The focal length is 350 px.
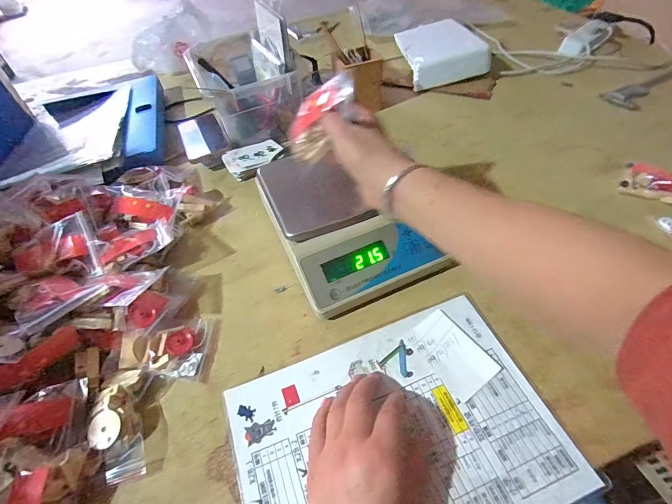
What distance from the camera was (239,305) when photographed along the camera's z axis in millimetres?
454

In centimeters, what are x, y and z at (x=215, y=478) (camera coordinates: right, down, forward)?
(-11.4, 21.3, 33.3)

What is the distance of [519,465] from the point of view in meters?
0.321

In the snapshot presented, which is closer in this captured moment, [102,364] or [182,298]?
[102,364]

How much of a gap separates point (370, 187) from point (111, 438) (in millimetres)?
349

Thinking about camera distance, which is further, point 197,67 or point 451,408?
point 197,67

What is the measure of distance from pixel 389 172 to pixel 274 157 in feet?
1.066

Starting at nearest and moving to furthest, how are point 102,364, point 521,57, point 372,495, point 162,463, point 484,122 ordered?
point 372,495 → point 162,463 → point 102,364 → point 484,122 → point 521,57

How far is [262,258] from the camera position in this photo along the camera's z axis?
496 mm

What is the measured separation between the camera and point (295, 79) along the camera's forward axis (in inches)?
23.85

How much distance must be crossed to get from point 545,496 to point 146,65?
1.132 meters

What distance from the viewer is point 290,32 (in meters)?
0.993

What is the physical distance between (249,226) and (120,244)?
0.167 meters

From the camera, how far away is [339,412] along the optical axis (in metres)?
0.325

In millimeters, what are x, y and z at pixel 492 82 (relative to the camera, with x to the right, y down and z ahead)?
(332, -359, 749)

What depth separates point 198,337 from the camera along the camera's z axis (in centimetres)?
41.9

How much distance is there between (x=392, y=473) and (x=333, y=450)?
2.06 inches

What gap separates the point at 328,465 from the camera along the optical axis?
298 millimetres

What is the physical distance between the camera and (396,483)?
27.4cm

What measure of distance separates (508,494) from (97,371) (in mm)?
423

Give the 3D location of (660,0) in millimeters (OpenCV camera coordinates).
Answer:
(1238, -960, 1350)

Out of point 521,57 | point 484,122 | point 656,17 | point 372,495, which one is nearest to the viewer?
point 372,495

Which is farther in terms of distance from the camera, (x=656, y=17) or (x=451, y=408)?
(x=656, y=17)
